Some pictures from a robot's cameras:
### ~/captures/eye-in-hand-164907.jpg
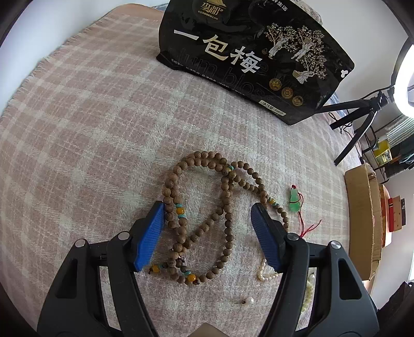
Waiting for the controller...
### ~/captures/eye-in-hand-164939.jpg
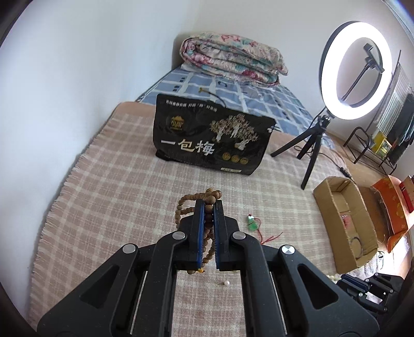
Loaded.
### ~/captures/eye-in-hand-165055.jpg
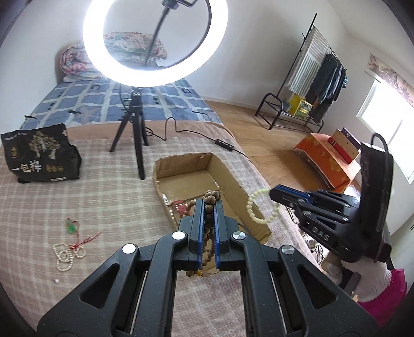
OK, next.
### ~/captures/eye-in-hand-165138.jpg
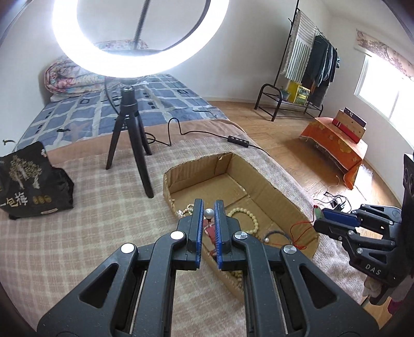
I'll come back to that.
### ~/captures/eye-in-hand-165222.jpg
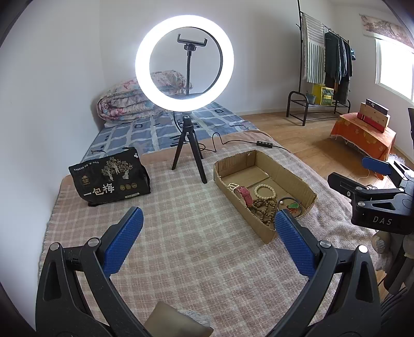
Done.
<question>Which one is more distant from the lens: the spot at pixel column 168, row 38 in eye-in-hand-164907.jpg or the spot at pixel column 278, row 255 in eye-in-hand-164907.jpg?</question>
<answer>spot at pixel column 168, row 38 in eye-in-hand-164907.jpg</answer>
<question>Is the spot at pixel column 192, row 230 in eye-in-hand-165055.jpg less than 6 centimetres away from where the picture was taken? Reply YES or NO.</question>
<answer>NO</answer>
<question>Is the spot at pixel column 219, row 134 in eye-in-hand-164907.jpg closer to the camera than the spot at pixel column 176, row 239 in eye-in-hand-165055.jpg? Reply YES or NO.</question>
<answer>NO</answer>
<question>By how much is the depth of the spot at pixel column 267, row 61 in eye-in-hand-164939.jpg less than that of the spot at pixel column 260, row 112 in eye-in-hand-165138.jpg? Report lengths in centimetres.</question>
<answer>102.6</answer>
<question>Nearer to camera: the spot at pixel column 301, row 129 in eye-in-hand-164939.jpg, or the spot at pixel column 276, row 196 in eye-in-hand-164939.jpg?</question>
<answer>spot at pixel column 276, row 196 in eye-in-hand-164939.jpg</answer>
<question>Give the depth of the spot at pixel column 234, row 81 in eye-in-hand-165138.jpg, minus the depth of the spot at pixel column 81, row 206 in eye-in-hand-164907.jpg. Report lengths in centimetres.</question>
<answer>167.5</answer>
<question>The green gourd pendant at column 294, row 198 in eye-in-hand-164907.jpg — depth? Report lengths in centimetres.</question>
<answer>17.0</answer>
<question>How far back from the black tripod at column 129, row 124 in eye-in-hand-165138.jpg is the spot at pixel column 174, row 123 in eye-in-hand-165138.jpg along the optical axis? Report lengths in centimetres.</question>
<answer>27.7</answer>
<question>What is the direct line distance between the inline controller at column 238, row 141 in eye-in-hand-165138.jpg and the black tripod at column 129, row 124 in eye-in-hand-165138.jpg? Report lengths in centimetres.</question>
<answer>33.9</answer>
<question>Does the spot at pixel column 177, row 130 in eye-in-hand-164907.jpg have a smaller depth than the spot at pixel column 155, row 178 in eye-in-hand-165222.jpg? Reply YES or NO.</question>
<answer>YES</answer>
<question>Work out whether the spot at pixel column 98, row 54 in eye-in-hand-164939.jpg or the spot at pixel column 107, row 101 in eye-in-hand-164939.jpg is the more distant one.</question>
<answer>spot at pixel column 107, row 101 in eye-in-hand-164939.jpg</answer>
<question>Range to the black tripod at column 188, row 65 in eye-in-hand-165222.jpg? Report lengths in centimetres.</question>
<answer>33.7</answer>
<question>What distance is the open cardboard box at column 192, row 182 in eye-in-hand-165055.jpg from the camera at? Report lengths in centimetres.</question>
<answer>40.5</answer>
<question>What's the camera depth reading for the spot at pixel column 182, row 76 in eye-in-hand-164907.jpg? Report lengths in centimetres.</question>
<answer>17.7</answer>
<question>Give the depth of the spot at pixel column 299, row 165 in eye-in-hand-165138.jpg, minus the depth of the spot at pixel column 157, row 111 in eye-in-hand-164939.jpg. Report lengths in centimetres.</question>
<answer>81.9</answer>
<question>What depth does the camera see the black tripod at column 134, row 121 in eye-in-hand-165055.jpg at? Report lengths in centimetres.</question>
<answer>31.8</answer>
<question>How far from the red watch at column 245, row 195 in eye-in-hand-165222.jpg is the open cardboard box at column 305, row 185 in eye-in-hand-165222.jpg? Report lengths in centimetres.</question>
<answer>16.8</answer>
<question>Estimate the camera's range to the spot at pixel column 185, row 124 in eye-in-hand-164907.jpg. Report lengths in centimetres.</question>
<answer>15.1</answer>
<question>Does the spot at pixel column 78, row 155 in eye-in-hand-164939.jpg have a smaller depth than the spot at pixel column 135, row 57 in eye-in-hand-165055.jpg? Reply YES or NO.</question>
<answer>NO</answer>
